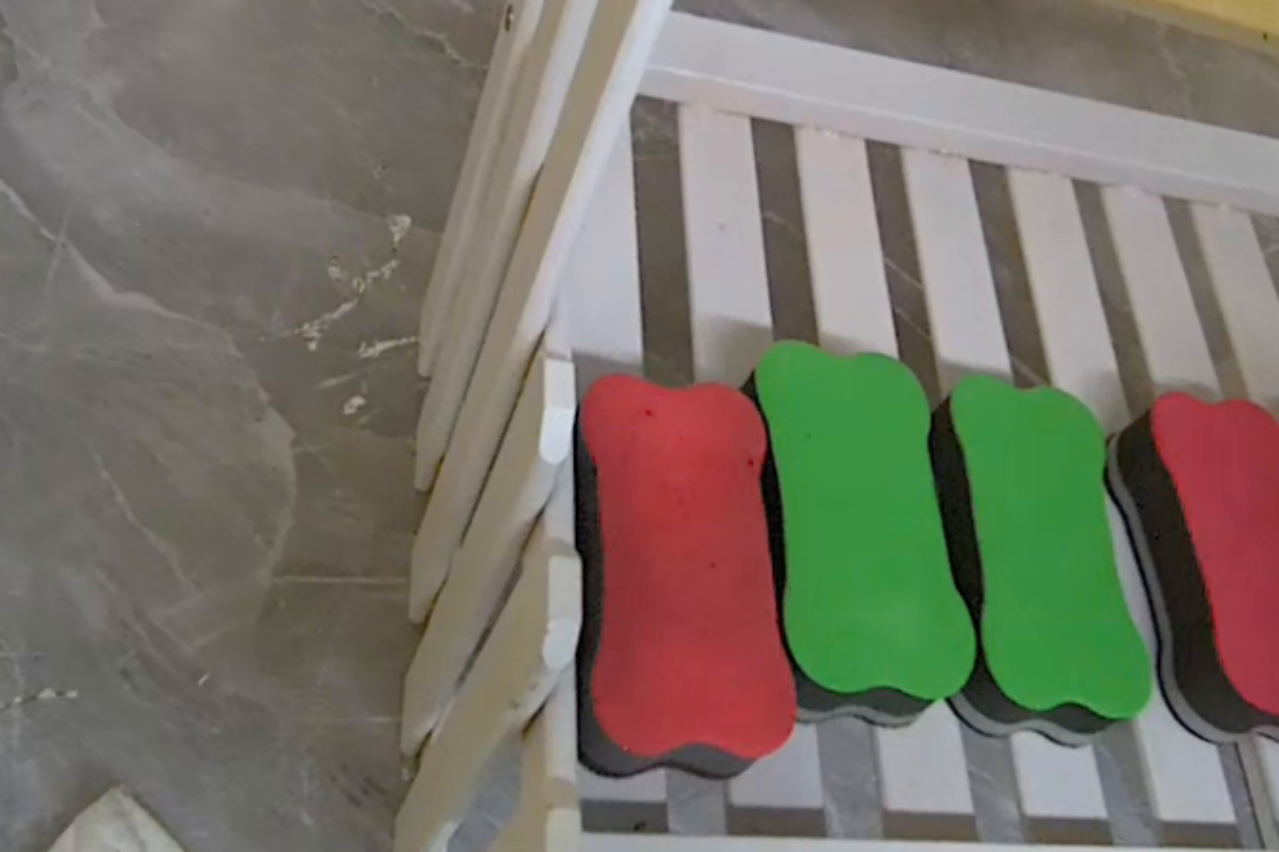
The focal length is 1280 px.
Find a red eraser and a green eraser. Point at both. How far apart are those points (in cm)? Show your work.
Red eraser: at (693, 696), depth: about 22.1 cm
Green eraser: at (884, 640), depth: about 23.7 cm
Gap across the image: about 3.7 cm
Depth gap = 23.7 - 22.1 = 1.6 cm
Straight-line distance = sqrt(gap across the image^2 + depth gap^2) = sqrt(3.7^2 + 1.6^2) = 4.0 cm
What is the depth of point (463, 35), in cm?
49.2
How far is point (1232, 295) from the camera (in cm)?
34.9
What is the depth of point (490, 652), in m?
0.237
